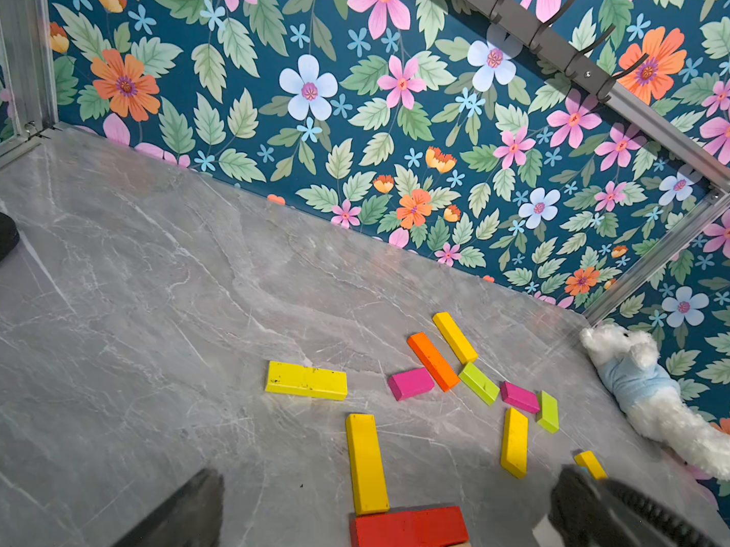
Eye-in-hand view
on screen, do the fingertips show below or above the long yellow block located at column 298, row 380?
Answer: below
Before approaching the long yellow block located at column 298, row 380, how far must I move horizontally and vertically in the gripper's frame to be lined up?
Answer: 0.107 metres left / 0.163 metres down
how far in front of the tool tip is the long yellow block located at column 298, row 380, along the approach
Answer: approx. 0.228 metres
